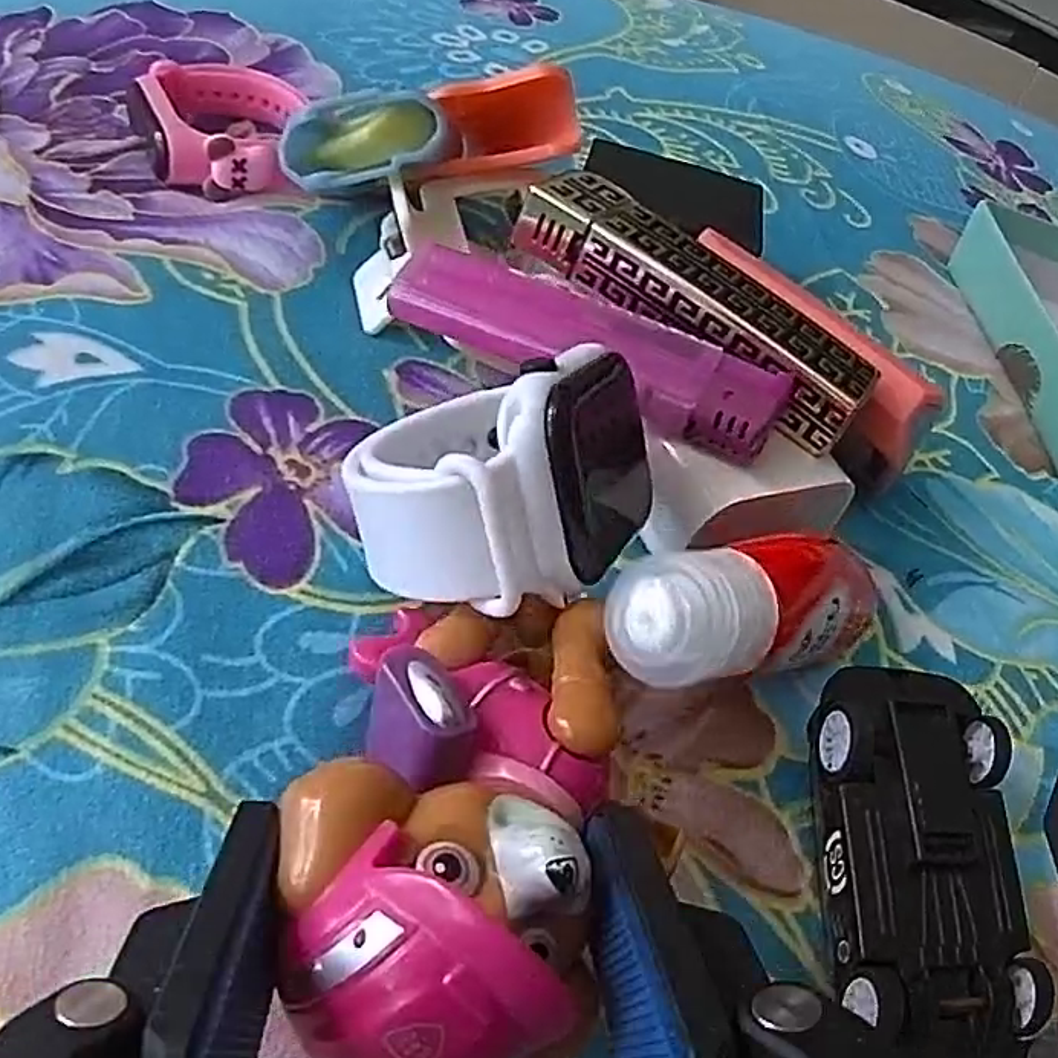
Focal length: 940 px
Of the white smartwatch at (499, 493) and the pink watch at (219, 162), the one sitting further away is the pink watch.
To grasp the white smartwatch at (499, 493), the gripper must open about 4 centimetres.
A straight line from the white smartwatch at (499, 493) to the pink watch at (219, 162) would be 16 centimetres long.
